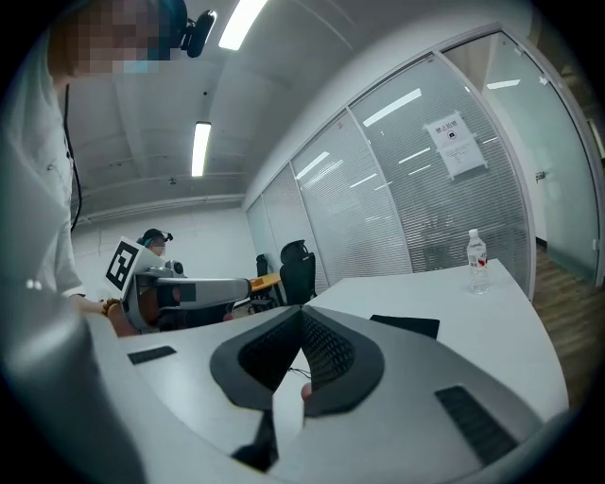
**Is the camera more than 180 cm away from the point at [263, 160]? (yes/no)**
yes

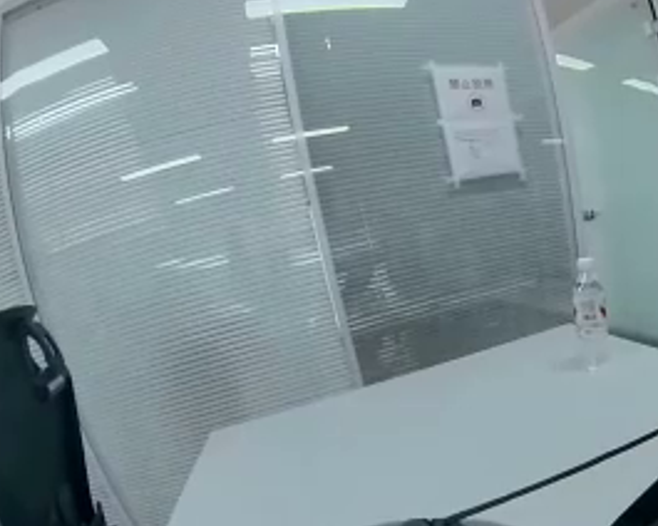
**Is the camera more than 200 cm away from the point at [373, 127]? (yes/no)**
no

